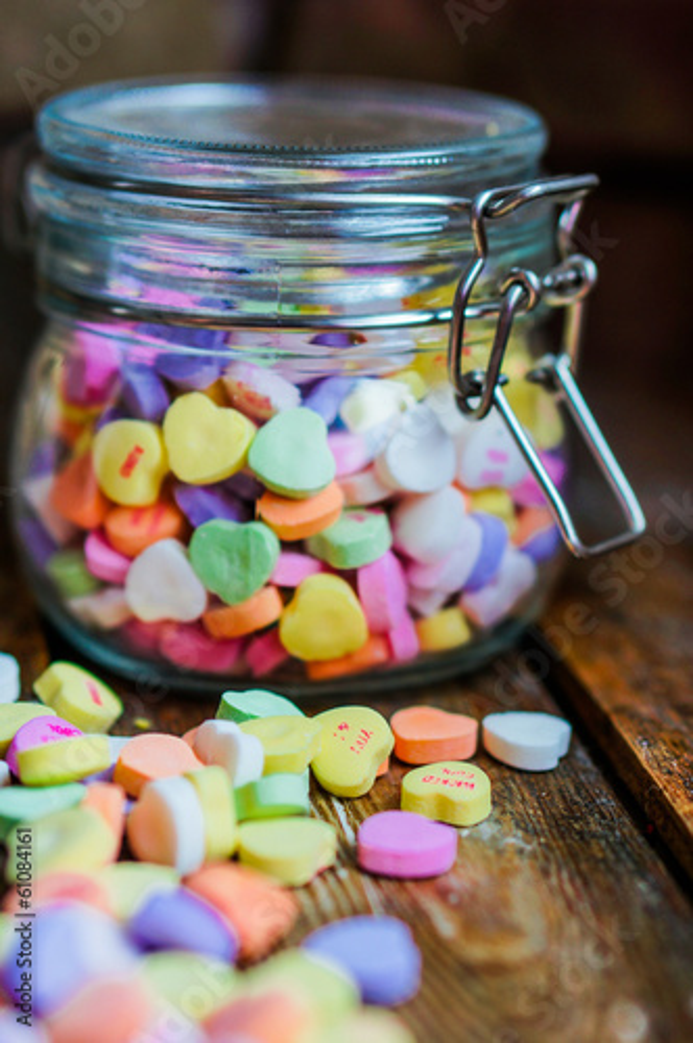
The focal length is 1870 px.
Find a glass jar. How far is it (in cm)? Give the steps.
Pixel: (297, 380)
Opposite edges: (291, 687), (303, 86)
Apparent size = sqrt((303 - 291)^2 + (687 - 86)^2) = 601 px
Actual size ≈ 10.5 cm
Distance from the camera = focal length * actual size / apparent size = 1870 * 10.5 / 601 = 32.7 cm
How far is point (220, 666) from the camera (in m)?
0.331
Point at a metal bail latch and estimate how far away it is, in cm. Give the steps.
Pixel: (550, 368)
Opposite edges: (508, 188), (583, 555)
Apparent size = sqrt((583 - 508)^2 + (555 - 188)^2) = 375 px
Actual size ≈ 6.7 cm
Distance from the camera = focal length * actual size / apparent size = 1870 * 6.7 / 375 = 33.4 cm
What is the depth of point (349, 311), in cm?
32.0
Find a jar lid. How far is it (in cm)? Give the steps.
Pixel: (280, 128)
Opposite edges: (38, 132), (543, 128)
Apparent size = sqrt((543 - 38)^2 + (132 - 128)^2) = 505 px
Actual size ≈ 9.6 cm
Distance from the camera = focal length * actual size / apparent size = 1870 * 9.6 / 505 = 35.5 cm
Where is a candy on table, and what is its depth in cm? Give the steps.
Pixel: (372, 956)
Opposite edges: (320, 927), (418, 983)
Apparent size = sqrt((418 - 320)^2 + (983 - 927)^2) = 113 px
Actual size ≈ 1.6 cm
Distance from the camera = focal length * actual size / apparent size = 1870 * 1.6 / 113 = 26.5 cm
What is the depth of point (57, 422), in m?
0.346
